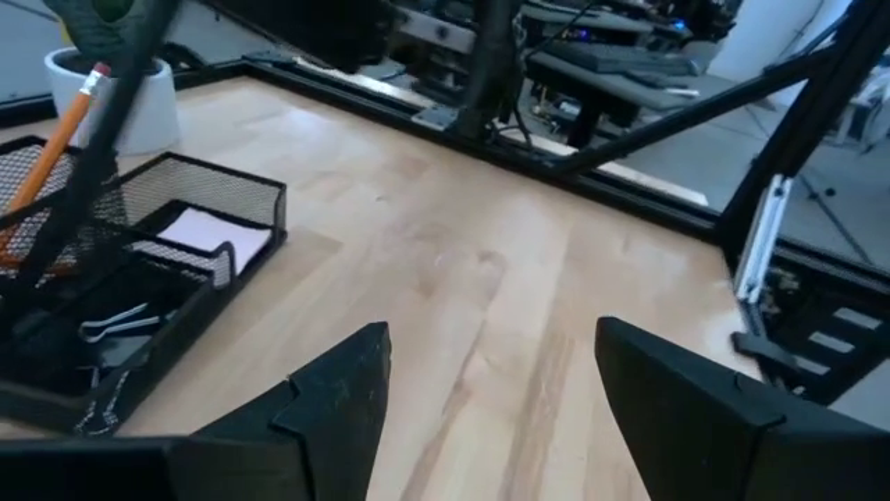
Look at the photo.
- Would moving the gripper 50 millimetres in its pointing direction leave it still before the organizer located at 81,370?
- Yes.
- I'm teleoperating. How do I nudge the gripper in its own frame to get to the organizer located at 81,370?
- 204 millimetres left, then 82 millimetres down, then 103 millimetres forward.
